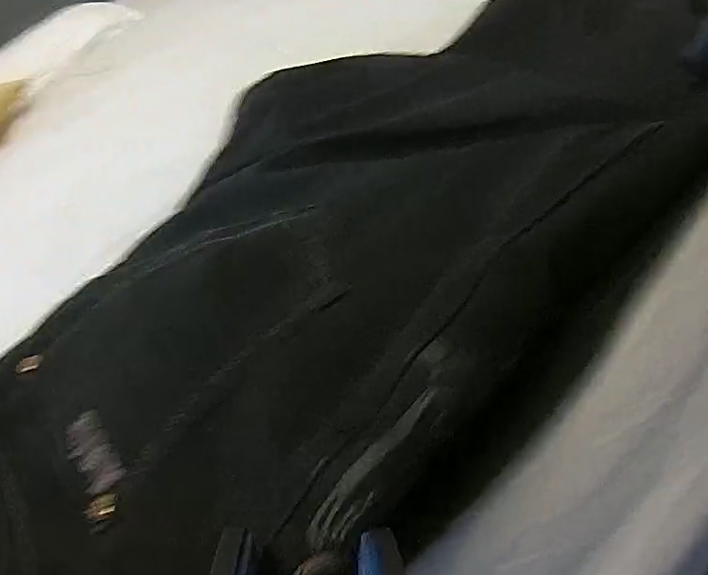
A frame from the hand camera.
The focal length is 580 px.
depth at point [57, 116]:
0.78 m.
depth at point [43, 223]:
0.46 m.
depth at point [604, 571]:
0.11 m.
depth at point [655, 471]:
0.12 m.
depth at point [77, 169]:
0.53 m.
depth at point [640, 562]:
0.11 m.
